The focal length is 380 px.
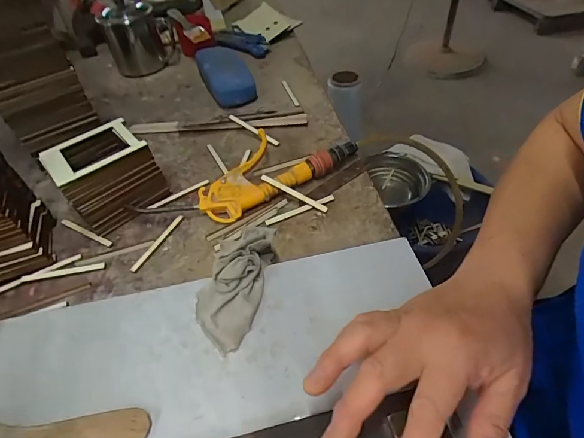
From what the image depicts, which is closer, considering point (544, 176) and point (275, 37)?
point (544, 176)

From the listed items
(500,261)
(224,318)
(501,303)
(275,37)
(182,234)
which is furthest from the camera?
(275,37)

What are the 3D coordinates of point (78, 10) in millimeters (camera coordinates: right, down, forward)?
(-446, -436, 796)

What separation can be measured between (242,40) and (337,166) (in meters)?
0.402

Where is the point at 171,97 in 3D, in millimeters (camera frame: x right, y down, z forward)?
(-197, -199, 621)

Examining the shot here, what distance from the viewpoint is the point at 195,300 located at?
331 mm

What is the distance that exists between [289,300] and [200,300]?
7.7cm

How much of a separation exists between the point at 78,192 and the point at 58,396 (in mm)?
185

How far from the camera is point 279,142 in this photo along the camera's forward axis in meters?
0.500

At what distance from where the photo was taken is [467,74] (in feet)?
6.803

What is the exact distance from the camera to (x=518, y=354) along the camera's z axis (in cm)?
23.4

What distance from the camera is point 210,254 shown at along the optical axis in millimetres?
388

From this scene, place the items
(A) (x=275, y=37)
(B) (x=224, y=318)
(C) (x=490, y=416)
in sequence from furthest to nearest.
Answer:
(A) (x=275, y=37) → (B) (x=224, y=318) → (C) (x=490, y=416)

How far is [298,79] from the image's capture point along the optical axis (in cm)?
64.2

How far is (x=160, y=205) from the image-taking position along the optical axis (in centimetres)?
44.1

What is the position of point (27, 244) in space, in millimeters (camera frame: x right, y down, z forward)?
(-256, 25, 368)

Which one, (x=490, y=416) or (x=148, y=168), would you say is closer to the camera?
(x=490, y=416)

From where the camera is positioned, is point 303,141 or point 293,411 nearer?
point 293,411

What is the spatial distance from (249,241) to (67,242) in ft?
0.728

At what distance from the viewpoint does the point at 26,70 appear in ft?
1.414

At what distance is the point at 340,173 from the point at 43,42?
0.366 metres

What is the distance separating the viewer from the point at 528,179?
0.347 m

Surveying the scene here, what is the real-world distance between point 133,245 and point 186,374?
0.167 metres
